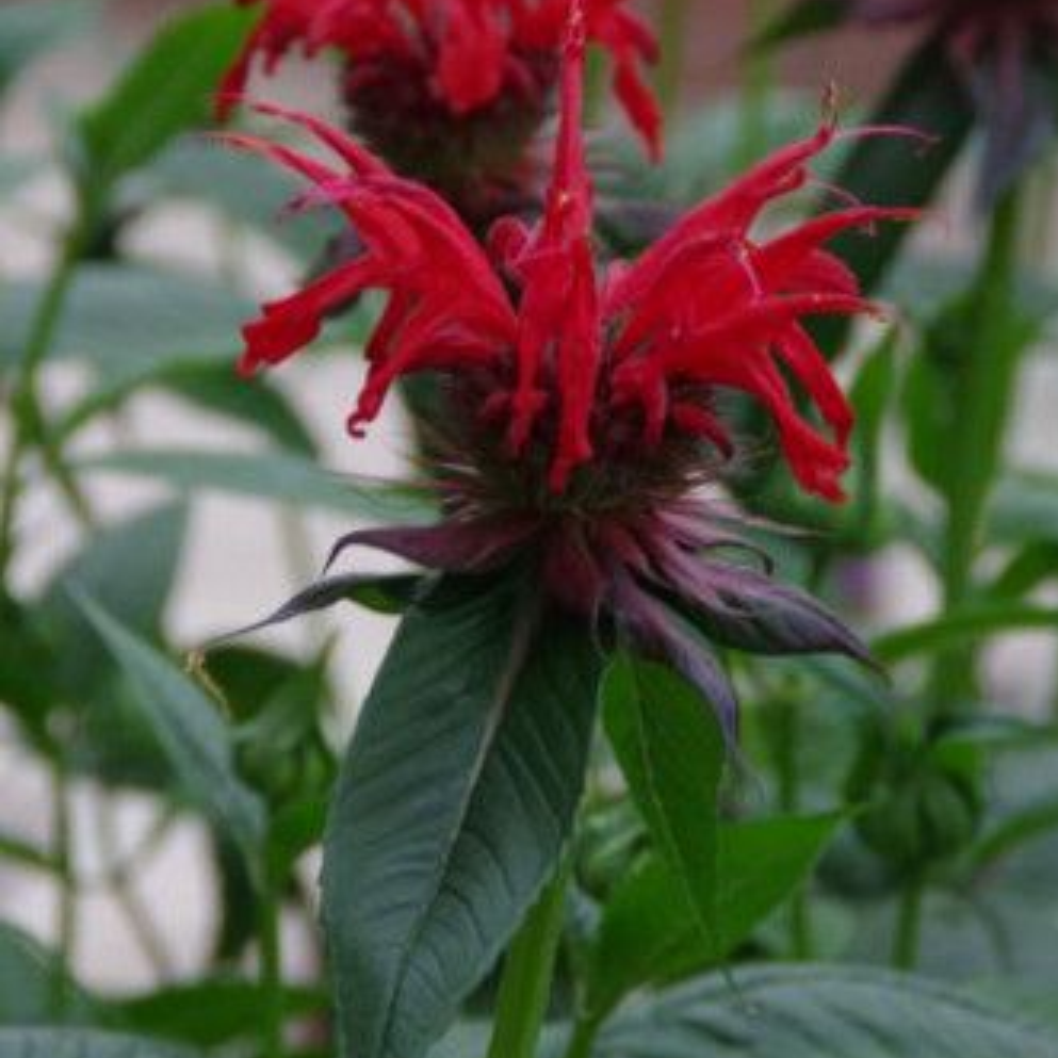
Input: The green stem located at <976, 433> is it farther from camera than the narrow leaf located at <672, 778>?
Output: Yes.
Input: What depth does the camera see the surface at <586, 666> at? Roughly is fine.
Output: 42 centimetres.
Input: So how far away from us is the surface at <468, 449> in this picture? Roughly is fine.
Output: 44 centimetres.
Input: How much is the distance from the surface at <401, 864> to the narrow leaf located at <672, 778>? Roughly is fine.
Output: 3 centimetres.
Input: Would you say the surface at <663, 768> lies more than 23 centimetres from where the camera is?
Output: Yes.
